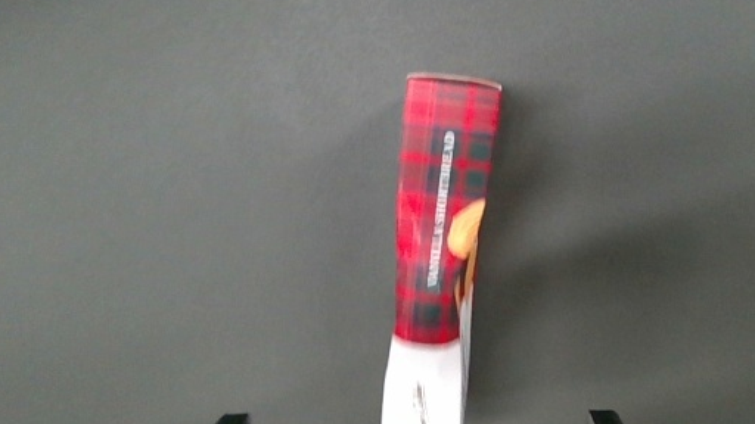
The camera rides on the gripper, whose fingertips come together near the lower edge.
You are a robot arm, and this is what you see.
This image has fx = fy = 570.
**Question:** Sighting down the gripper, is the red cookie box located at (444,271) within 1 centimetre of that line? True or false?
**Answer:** False

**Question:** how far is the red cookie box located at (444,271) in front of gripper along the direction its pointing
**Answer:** 10 centimetres

